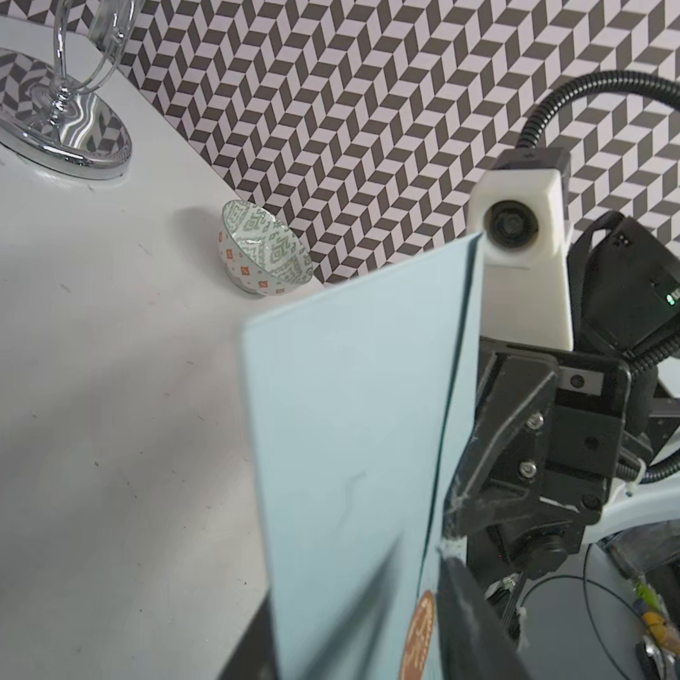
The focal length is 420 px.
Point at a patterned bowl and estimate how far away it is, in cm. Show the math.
Location: (287, 269)
Edges: (226, 203), (287, 290)
Size in the image = √((287 − 226)² + (290 − 203)²) = 106 px
Physical size ≈ 11.4 cm
Depth = focal length × physical size ÷ size in the image = 420 × 11.4 ÷ 106 = 45.2 cm
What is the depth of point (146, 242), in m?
0.42
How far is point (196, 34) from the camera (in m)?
0.62
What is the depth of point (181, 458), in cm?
31.6
